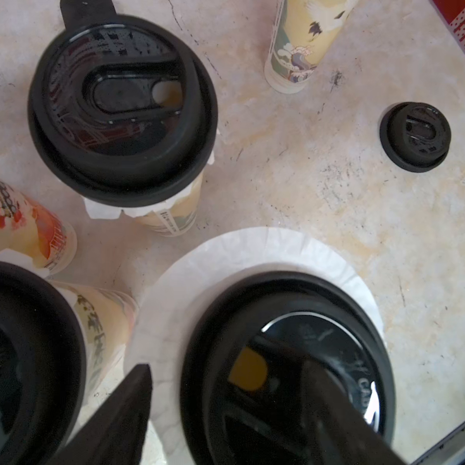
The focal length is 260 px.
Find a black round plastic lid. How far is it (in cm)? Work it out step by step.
Location: (413, 130)
Opposite edges: (380, 137), (450, 137)
Span in pixels = 450 − 380 = 70 px
Real span ≈ 8.5 cm
Depth = focal length × real span / span in pixels = 260 × 8.5 / 70 = 31.6 cm
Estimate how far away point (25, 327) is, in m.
0.10
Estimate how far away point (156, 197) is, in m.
0.12
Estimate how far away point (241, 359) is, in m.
0.09
